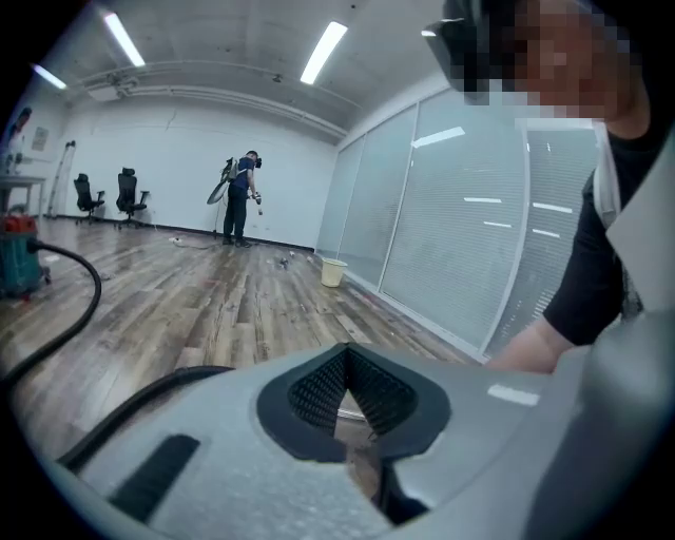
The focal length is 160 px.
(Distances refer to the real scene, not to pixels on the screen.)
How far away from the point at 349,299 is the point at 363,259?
2.393ft

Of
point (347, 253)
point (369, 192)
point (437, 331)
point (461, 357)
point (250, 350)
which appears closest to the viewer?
point (250, 350)

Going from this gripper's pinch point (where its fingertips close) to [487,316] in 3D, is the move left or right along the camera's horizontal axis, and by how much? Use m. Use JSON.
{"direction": "right", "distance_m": 0.904}

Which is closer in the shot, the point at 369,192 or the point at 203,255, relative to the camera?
the point at 203,255

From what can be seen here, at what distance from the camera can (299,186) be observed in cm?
310.4

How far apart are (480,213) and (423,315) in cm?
88.8

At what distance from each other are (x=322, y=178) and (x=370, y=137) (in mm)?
1477

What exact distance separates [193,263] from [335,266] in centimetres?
137.5

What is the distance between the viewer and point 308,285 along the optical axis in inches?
58.34

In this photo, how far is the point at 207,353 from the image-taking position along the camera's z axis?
1.484ft

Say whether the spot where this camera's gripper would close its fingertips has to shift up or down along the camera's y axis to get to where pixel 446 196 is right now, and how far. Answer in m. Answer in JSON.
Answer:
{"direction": "up", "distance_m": 0.638}

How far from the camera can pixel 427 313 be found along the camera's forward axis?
1.180m

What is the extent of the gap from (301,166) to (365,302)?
124.12 inches

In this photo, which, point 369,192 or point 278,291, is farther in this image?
point 369,192

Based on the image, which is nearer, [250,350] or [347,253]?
[250,350]

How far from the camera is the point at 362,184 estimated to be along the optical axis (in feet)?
7.141

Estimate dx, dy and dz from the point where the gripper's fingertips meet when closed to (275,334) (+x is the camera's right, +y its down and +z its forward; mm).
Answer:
(-331, 264, 592)

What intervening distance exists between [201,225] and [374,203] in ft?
10.676

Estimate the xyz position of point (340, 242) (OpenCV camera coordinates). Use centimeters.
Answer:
(-5.3, -42.9, 255.5)

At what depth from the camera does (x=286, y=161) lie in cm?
287.0

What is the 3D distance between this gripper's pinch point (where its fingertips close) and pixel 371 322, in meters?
1.035

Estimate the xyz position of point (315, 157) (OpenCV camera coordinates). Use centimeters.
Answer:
(-60.4, -243.7, 307.8)

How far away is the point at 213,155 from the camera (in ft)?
7.354

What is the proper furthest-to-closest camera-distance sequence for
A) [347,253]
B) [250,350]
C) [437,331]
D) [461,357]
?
[347,253], [437,331], [461,357], [250,350]

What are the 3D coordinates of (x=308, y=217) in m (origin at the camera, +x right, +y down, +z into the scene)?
(-0.760, -1.109, 3.355)

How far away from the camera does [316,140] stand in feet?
9.805

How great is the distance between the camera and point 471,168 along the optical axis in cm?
90.2
